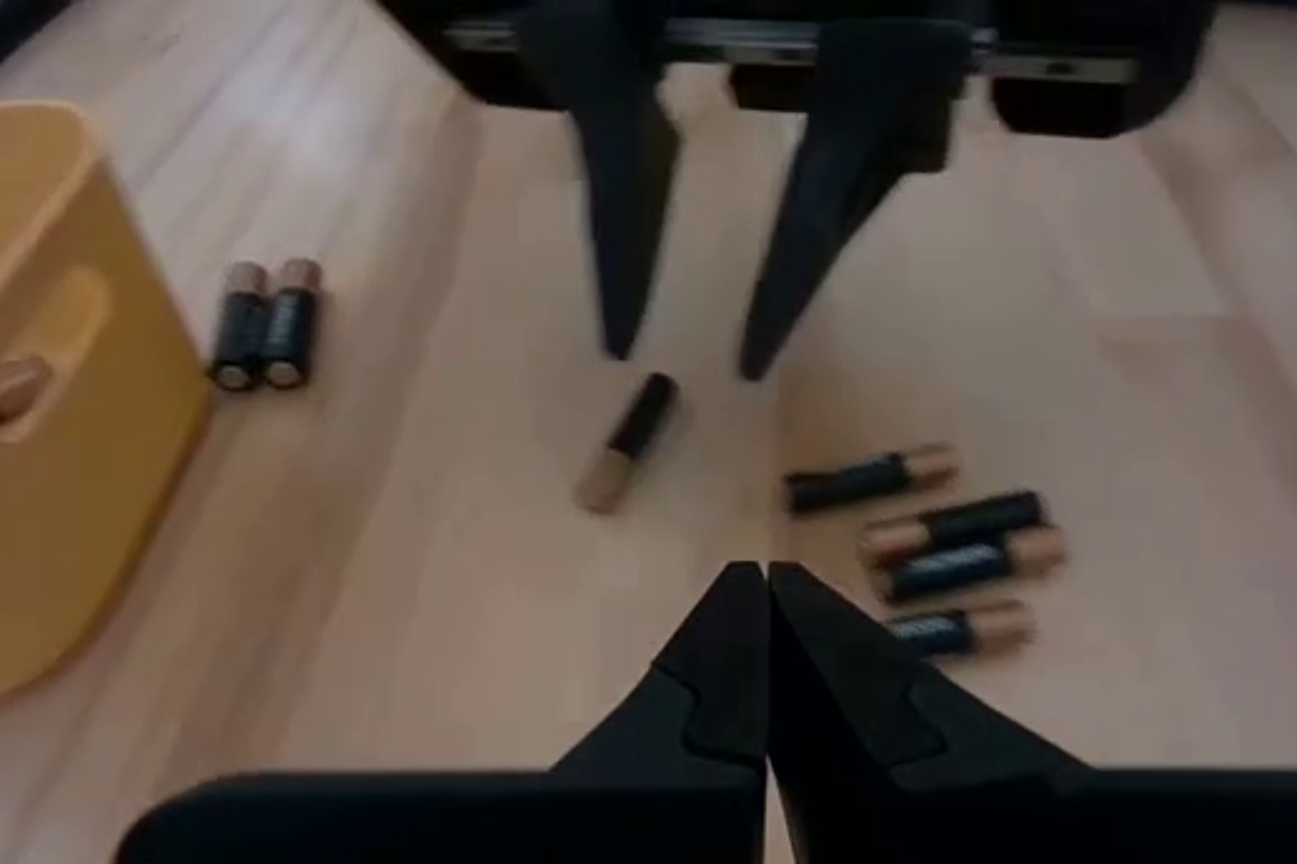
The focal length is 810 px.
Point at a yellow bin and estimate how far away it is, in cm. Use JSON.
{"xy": [18, 497], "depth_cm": 16.7}
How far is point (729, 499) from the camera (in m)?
0.209
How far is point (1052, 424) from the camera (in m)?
0.217
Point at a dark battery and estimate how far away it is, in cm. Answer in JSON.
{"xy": [296, 301], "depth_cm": 25.2}
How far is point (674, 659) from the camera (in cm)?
7.4
